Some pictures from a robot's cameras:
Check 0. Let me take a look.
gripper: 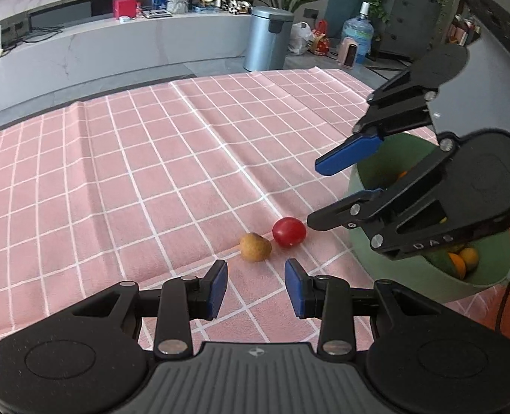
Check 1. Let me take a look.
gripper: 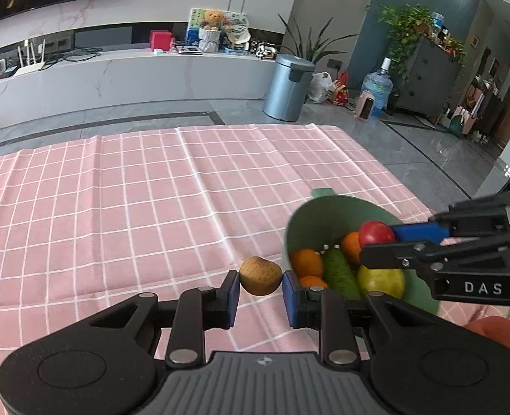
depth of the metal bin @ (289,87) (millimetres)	1475
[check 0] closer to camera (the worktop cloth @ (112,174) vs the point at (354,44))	worktop cloth @ (112,174)
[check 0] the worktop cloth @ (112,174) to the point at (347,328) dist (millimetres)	283
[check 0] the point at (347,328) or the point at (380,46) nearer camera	point at (347,328)
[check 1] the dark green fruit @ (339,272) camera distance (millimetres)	284
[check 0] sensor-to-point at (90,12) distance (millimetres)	1139
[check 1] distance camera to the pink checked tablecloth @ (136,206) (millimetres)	350
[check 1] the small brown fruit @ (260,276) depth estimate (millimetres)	157
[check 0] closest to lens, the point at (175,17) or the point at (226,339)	point at (226,339)
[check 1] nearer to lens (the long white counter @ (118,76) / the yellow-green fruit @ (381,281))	yellow-green fruit
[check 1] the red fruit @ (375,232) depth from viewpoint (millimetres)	172
